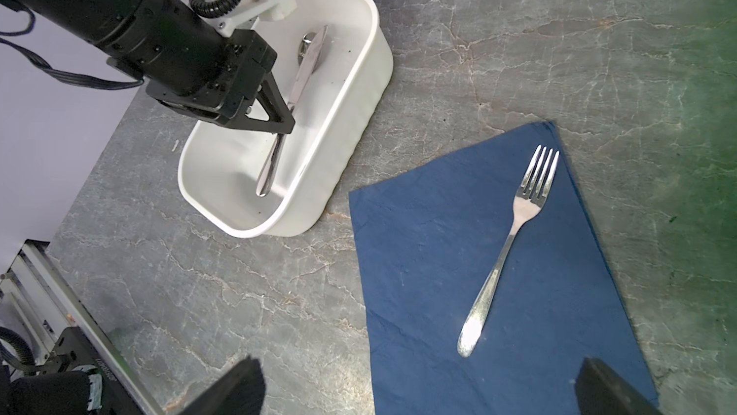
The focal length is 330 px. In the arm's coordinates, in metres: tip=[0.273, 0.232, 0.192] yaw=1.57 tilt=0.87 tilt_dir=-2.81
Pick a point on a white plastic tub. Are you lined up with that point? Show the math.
White plastic tub: at (350, 134)
Spot straight below the gripper: (498, 338)
Gap right in the picture ≈ -0.126 m
Gap up in the picture ≈ 0.171 m
Picture right, in the arm's axes = (cos(yaw), sin(yaw)) = (cos(1.57), sin(1.57)) = (0.001, 1.000)
Picture up, in the arm's axes = (-sin(yaw), cos(yaw)) = (-1.000, 0.001)
Move = gap right × picture right + gap up × picture up = -0.126 × (0.001, 1.000) + 0.171 × (-1.000, 0.001) = (-0.171, -0.126) m
New position = tip + move = (0.273, 0.232) + (-0.171, -0.126) = (0.102, 0.106) m
Length of the move = √((-0.171)² + (-0.126)²) = 0.212 m
Lined up (within 0.02 m)? 0.212 ≥ 0.02, so no
